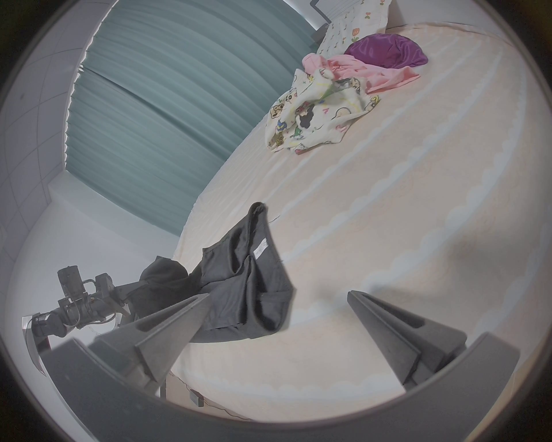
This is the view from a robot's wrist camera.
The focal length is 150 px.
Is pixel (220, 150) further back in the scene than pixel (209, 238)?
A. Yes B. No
A

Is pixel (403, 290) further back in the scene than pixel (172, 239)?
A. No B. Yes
A

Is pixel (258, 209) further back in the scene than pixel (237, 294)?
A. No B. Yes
B

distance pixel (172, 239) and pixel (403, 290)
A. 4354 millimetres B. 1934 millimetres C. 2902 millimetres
C

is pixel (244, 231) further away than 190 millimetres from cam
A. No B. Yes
B

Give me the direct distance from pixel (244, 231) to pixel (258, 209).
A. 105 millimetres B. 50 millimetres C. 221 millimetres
B

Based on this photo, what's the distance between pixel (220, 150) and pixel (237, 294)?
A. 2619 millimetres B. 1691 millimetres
B

